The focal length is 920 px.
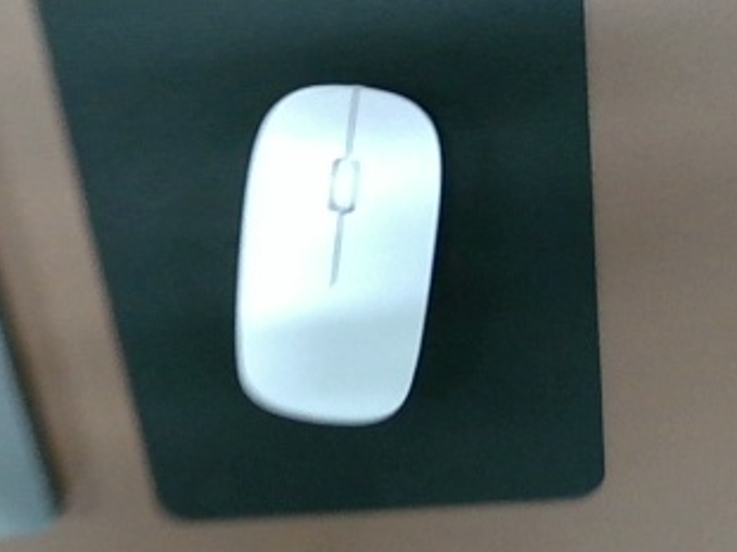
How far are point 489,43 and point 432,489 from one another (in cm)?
15.6

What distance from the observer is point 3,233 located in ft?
0.977

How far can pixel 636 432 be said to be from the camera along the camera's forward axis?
0.318 meters

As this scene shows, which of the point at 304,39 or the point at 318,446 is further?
the point at 318,446

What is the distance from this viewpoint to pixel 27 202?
29.3cm

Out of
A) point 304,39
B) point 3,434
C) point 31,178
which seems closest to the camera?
point 304,39

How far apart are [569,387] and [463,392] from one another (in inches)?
1.38

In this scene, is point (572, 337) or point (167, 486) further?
point (167, 486)

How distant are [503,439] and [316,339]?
0.077m

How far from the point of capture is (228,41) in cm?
27.1

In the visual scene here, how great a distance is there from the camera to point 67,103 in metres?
0.279

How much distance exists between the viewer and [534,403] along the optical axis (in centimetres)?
31.4

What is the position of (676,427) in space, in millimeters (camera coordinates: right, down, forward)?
(103, 51, 317)

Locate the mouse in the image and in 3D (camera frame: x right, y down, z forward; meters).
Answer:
[337, 252], at (-0.010, -0.007, 0.280)

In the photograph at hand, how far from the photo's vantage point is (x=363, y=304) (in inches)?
11.26

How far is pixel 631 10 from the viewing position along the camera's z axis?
0.265 metres

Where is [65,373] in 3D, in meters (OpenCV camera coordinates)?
(-0.107, 0.034, 0.318)

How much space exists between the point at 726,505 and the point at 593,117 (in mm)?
149
